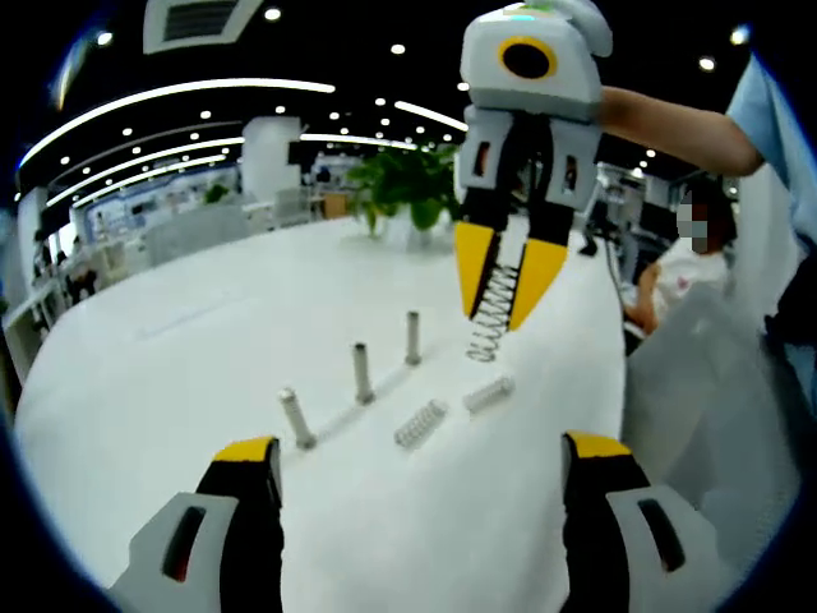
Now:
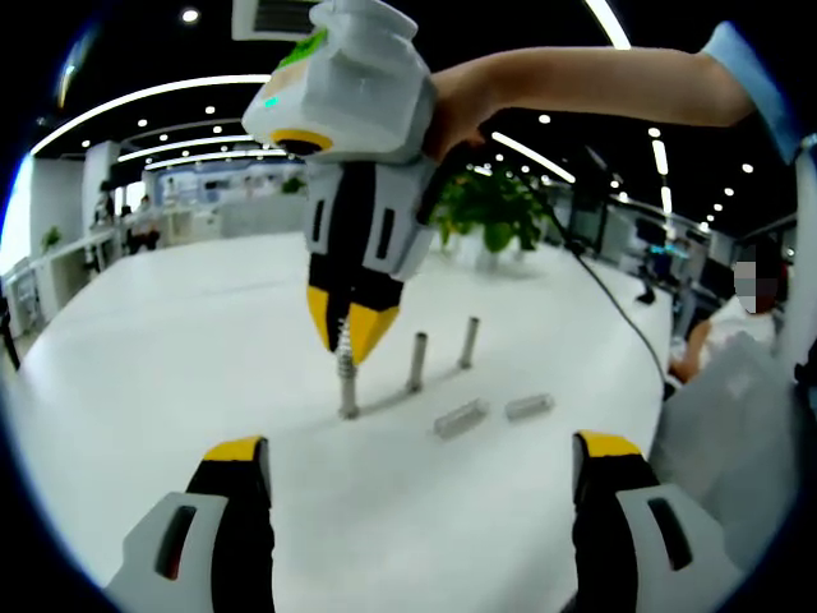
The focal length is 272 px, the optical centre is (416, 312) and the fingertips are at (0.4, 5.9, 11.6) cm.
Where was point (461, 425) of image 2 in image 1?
[421, 429]
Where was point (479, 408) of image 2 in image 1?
[436, 408]
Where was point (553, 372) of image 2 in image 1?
[505, 353]
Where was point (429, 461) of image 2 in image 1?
[397, 473]
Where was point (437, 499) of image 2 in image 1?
[415, 515]
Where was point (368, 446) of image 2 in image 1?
[332, 470]
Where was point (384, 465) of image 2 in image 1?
[354, 490]
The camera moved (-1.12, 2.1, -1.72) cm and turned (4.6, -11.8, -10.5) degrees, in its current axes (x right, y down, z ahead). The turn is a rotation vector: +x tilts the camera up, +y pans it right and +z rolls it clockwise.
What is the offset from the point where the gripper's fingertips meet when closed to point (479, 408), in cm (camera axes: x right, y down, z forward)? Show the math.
In image 1: (436, 408)
Lens distortion: small
Without the rotation = (436, 408) rotated by (-4.6, 11.8, 10.5) degrees = (474, 444)
Disparity in y = 444 - 408 = 36 px
Pixels from centre = 444 - 312 = 132 px
Depth = (focal length * move down - pixels from centre * move ahead) / disparity = (272 * 2.1 - 132 * (-1.72)) / 36 = (571.2 - (-227.04)) / 36 = 798.24 / 36 = 22.2 cm
Right of the camera ≈ 5.5 cm
Down from the camera ≈ 8.3 cm
From the fingertips = (right, down, depth) - fingertips = (5.5, 8.3, 22.2) - (0.4, 5.9, 11.6) = (5.1, 2.4, 10.6) cm
Between the fingers? no
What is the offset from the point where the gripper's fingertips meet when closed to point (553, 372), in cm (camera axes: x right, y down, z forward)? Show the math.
In image 1: (505, 353)
Lens distortion: too large to triangulate
Depth ≈ 30.0 cm
Right of the camera ≈ 16.9 cm
Down from the camera ≈ 7.3 cm
From the fingertips = (right, down, depth) - fingertips = (16.9, 7.3, 30.0) - (0.4, 5.9, 11.6) = (16.5, 1.4, 18.4) cm
Between the fingers? no
